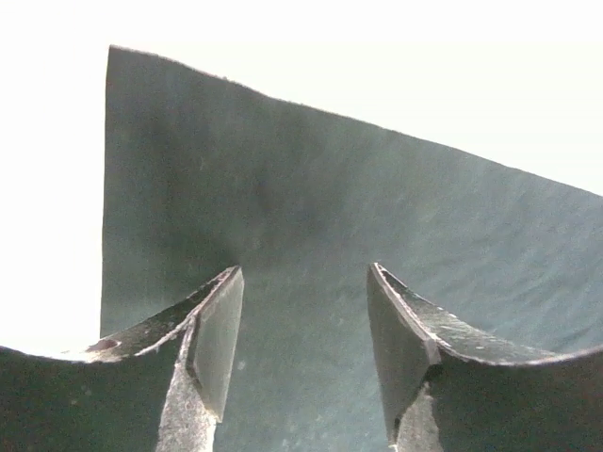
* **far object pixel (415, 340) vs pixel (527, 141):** pixel (527, 141)
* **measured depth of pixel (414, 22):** 14 cm
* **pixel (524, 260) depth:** 21 cm
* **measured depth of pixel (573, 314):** 25 cm
